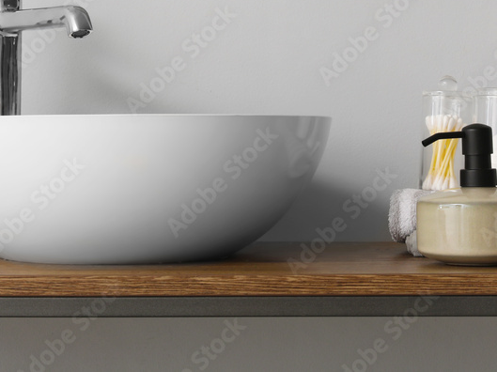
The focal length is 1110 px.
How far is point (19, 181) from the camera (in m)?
1.00
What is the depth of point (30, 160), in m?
1.00
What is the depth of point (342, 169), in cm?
131.4
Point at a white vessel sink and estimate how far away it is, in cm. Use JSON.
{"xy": [111, 182], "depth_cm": 99.7}
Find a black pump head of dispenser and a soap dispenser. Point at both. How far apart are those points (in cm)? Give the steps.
Black pump head of dispenser: pixel (473, 154), depth ≈ 101.4 cm
Soap dispenser: pixel (477, 210), depth ≈ 98.4 cm
Difference across the image ≈ 4.7 cm
Depth difference = 101.4 - 98.4 = 3.0 cm
Straight-line distance = √(difference across the image² + depth difference²) = √(4.7² + 3.0²) = 5.6 cm
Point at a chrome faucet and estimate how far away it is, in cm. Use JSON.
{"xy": [10, 33], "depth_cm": 123.3}
